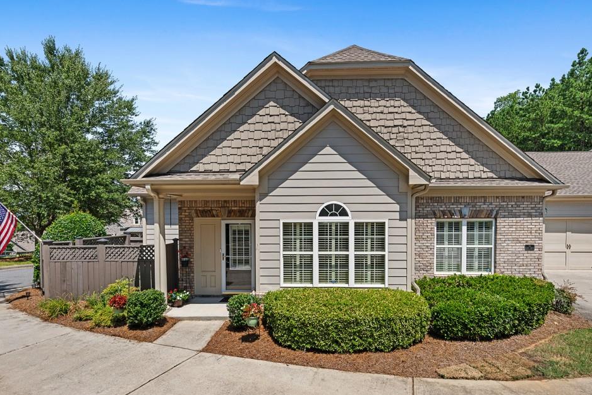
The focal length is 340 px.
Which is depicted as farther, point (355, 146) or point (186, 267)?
point (186, 267)

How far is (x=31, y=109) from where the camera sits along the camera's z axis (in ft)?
73.7

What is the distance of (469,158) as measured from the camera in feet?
33.2

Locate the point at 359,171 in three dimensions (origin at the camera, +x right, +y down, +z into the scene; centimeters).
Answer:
(160, -65, 841)

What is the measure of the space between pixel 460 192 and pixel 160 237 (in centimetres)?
856

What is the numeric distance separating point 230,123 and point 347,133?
362cm

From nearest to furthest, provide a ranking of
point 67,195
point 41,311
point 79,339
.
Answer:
point 79,339 < point 41,311 < point 67,195

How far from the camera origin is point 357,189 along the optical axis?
332 inches

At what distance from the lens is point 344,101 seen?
10768mm

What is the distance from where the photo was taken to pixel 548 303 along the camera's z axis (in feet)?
25.3

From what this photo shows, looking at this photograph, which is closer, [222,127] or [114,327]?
[114,327]

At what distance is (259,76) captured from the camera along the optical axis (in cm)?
969

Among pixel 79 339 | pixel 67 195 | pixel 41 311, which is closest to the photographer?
pixel 79 339

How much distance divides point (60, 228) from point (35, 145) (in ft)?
51.7

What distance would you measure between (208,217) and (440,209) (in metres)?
6.94

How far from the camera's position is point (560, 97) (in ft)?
109

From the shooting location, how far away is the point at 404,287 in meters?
8.32

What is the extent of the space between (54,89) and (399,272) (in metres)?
26.6

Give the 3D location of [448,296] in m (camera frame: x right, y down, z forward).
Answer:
(3.57, 2.32, 7.88)

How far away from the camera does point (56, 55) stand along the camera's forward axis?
26.3m

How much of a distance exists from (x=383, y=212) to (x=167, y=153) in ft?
19.7

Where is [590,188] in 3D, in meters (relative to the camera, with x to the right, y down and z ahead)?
(12.90, -0.42, 14.57)

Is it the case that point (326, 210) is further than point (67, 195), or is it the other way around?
point (67, 195)
